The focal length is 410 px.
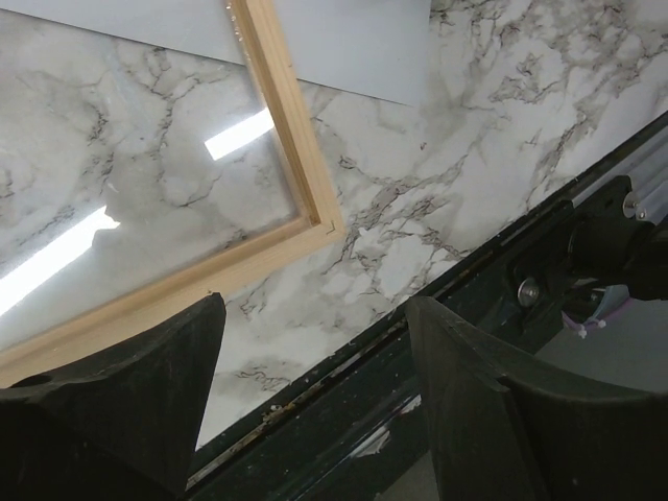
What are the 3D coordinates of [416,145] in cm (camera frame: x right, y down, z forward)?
(6.2, -8.5, 31.4)

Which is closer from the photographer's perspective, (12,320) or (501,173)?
(12,320)

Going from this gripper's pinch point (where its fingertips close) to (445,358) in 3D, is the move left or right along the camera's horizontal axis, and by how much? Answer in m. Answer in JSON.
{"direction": "right", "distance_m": 0.035}

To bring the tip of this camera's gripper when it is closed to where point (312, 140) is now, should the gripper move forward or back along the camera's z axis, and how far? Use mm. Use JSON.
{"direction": "forward", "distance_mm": 98}

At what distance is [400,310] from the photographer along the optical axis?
1.106 feet

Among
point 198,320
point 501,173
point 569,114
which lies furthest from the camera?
point 569,114

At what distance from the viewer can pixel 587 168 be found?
0.422 m

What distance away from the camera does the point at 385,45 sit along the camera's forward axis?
286mm

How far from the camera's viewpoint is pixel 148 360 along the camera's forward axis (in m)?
0.089

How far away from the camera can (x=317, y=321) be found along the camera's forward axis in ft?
0.986

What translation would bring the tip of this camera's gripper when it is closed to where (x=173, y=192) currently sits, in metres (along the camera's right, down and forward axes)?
(-0.089, -0.056, 0.089)

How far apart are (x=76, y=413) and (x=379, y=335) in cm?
28.1

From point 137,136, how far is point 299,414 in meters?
0.221

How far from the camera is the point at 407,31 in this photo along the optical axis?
29.2 cm

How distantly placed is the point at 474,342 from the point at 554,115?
36.9cm

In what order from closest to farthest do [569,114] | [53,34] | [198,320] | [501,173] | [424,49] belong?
1. [198,320]
2. [53,34]
3. [424,49]
4. [501,173]
5. [569,114]

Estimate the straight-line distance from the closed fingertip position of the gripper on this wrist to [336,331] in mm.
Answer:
165

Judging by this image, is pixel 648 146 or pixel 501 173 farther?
pixel 648 146

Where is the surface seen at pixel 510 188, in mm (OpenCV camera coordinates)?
(159, -61, 372)

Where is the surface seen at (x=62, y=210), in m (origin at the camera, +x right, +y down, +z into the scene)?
(-0.145, -0.024, 0.214)

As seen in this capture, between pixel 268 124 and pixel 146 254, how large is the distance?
108 mm

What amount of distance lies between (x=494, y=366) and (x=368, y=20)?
26.7 centimetres

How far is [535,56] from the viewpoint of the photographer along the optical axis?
358mm

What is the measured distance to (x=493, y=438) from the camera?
7.7 cm

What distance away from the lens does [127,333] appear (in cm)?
23.1

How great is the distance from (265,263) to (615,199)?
1.338ft
